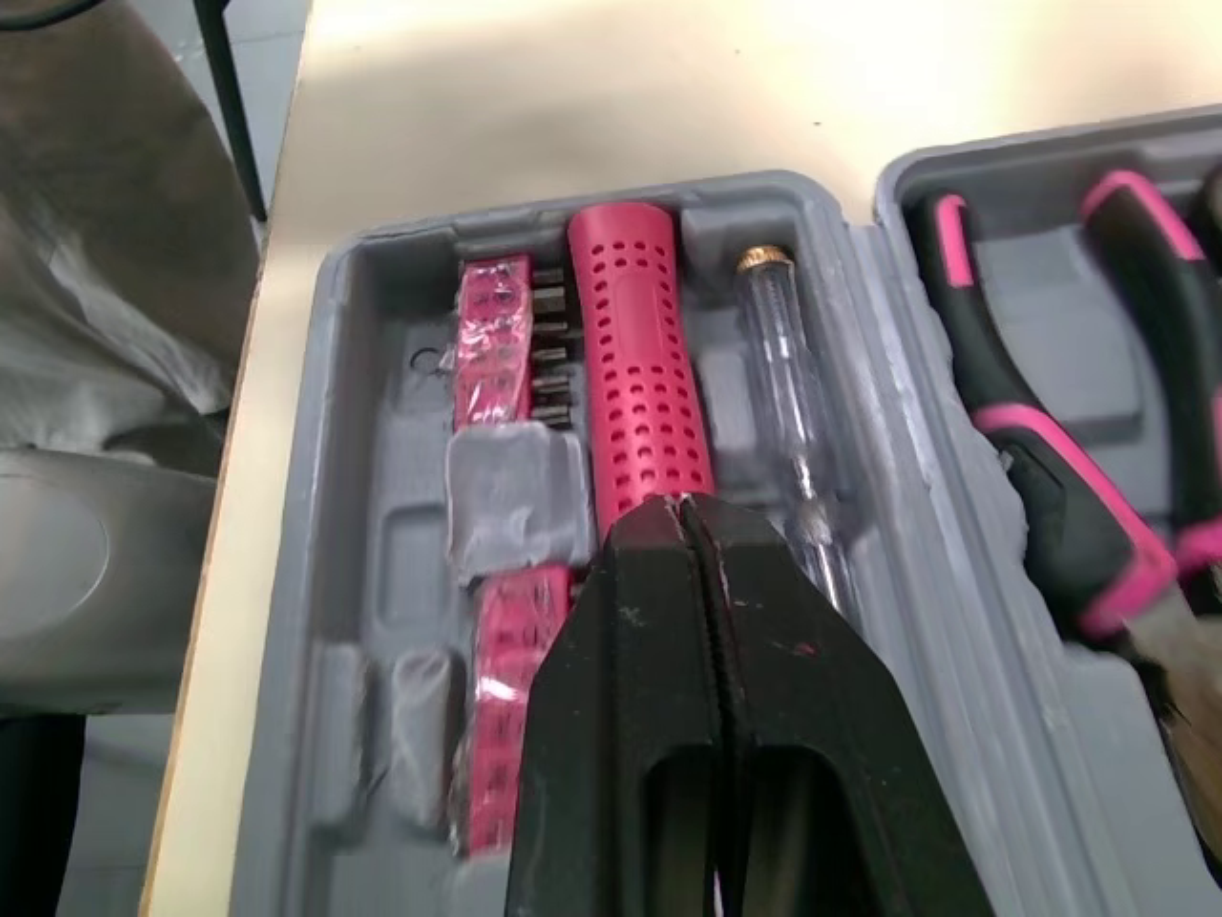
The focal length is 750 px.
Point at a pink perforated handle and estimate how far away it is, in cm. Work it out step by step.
Position in the image: (642, 362)
Edges: (587, 372), (689, 362)
Size in pixels = sqrt((689 - 587)^2 + (372 - 362)^2) = 102 px
Physical size ≈ 2.1 cm
Depth = focal length * physical size / size in pixels = 750 * 2.1 / 102 = 15.4 cm
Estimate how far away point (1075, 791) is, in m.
0.11
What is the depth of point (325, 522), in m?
0.15
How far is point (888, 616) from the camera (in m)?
0.13
